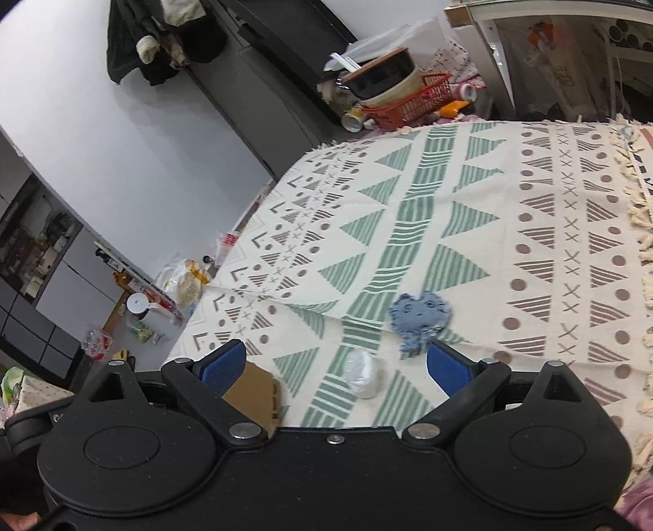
Question: What's farther from the viewpoint: the spot at column 310, row 163 or the red basket located at column 412, row 104?
Answer: The spot at column 310, row 163 is the farther one.

Question: From this vantage point, how far off is the blue fabric toy located at column 420, row 317?
Answer: Roughly 28.8 cm.

Question: is the cardboard box located at column 257, row 394 closer than 60 cm to the camera
Return a boolean.
Answer: true

Question: What's the range from the camera to the spot at column 436, row 41?
Answer: The camera is 59.4 cm from the spot at column 436, row 41.

